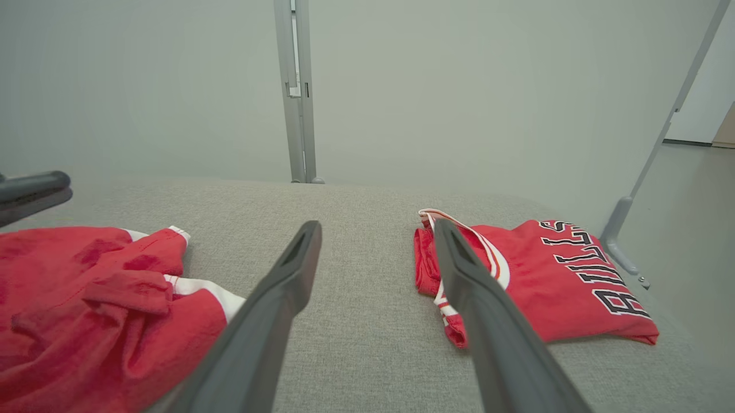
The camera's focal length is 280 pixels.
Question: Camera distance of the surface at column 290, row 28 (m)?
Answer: 0.656 m

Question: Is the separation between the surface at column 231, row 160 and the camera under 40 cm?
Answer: no

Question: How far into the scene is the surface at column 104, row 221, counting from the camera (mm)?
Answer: 355 mm

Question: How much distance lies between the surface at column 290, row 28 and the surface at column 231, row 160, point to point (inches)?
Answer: 15.4 in

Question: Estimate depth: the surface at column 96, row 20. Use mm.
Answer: 642 mm

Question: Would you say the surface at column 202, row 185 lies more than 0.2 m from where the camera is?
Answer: yes

